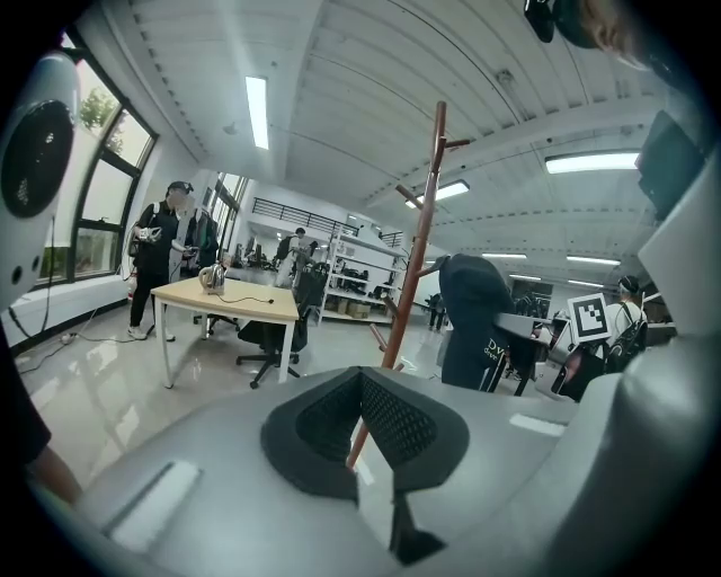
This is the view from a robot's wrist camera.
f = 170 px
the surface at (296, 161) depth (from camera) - 2.49 meters
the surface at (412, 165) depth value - 2.08 meters
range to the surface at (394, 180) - 2.61 meters
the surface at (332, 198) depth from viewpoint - 3.55 meters
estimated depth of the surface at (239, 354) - 1.51 meters
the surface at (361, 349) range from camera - 2.50 meters
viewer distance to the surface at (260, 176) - 2.89 meters
